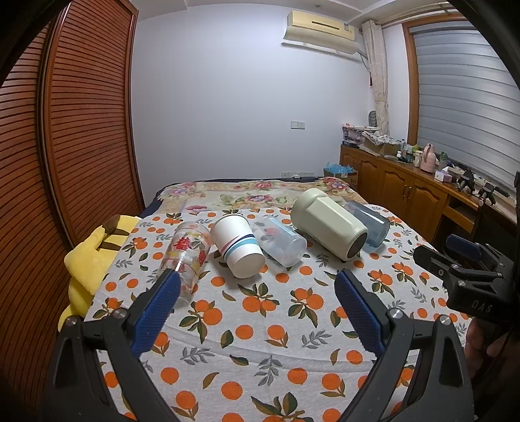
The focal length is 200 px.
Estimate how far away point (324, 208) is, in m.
0.34
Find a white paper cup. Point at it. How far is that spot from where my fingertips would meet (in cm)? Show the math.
Where the fingertips would meet: at (258, 267), depth ≈ 13.1 cm
White paper cup: at (231, 235), depth ≈ 28.9 cm
Forward = object depth - fingertip depth = 28.9 - 13.1 = 15.8 cm
Right of the fingertips ≈ -3.9 cm
Down from the fingertips ≈ -0.6 cm
Total distance = sqrt(forward^2 + right^2 + down^2) = sqrt(15.8^2 + (-3.9)^2 + (-0.6)^2) = 16.3 cm
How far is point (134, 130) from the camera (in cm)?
177.3
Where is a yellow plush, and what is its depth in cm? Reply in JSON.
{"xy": [91, 255], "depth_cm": 38.4}
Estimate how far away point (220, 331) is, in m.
0.20
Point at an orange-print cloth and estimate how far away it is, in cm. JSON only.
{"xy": [268, 346], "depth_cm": 18.9}
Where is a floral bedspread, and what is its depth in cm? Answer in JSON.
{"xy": [257, 194], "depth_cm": 131.4}
